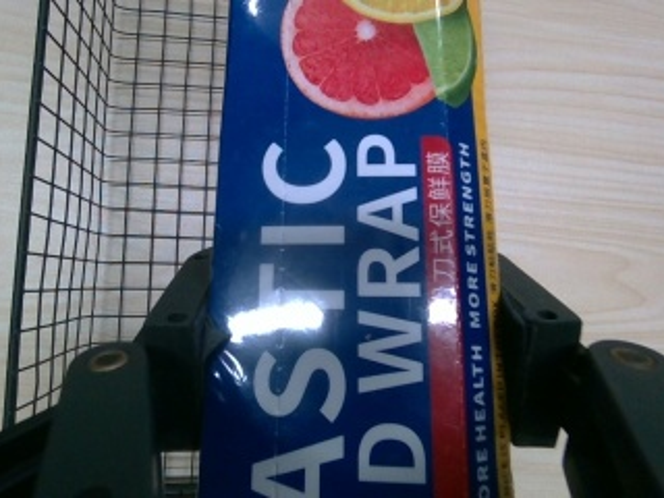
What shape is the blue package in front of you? It is a long rectangular box.
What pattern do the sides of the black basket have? They have a grid pattern made of thin crossing wires.
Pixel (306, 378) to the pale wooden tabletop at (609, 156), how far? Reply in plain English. The estimated distance from the pale wooden tabletop at (609, 156) to pixel (306, 378) is 27.1 cm.
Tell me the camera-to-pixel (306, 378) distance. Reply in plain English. The range from the camera to pixel (306, 378) is 7.1 cm.
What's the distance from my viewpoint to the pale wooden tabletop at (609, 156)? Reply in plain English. The estimated depth of the pale wooden tabletop at (609, 156) from the camera is 27.3 cm.
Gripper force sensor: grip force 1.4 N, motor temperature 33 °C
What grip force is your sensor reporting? It reads 1.4 N.
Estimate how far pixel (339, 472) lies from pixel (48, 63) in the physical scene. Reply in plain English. The Euclidean distance from pixel (48, 63) to pixel (339, 472) measures 24.2 cm.
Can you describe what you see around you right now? A blue box of plastic wrap, printed with citrus fruit and white lettering, is between my two black gripper fingers. Behind it on the left is a black wire basket, and everything is above a pale wood-grain surface.
